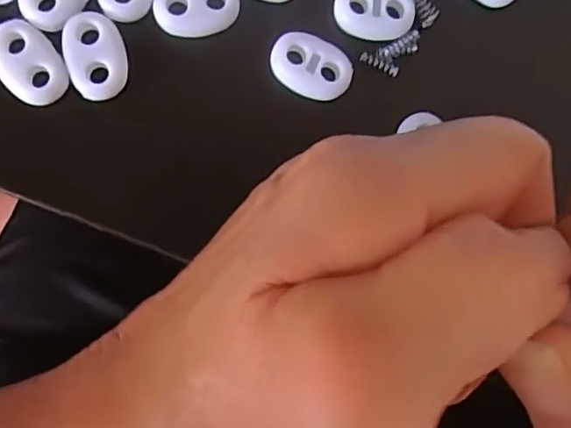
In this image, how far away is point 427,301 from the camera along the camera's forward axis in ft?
0.273

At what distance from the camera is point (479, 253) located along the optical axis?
8.9 centimetres

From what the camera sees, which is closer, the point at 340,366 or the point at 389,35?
the point at 340,366

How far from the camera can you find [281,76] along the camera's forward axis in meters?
0.163

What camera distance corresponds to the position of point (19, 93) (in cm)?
15.2

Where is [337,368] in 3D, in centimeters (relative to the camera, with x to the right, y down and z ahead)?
(0.7, 2.0, 7.7)

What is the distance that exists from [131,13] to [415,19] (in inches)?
3.09

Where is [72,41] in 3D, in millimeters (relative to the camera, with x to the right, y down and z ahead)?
(-55, -45, 155)

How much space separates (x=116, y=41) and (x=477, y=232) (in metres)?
0.109

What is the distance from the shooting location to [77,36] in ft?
0.510

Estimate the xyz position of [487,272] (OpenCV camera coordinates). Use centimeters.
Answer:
(2.9, 0.8, 8.7)

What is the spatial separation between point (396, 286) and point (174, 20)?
0.107 metres

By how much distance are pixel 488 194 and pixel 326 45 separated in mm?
76

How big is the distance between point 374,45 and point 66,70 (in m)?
0.083

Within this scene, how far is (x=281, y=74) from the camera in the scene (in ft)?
0.534

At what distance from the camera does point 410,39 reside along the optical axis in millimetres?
169

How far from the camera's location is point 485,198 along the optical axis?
0.342ft

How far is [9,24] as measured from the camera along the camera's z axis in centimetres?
15.2

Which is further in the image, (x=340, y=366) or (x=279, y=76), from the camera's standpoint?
(x=279, y=76)

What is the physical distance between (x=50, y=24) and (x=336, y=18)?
0.250 ft
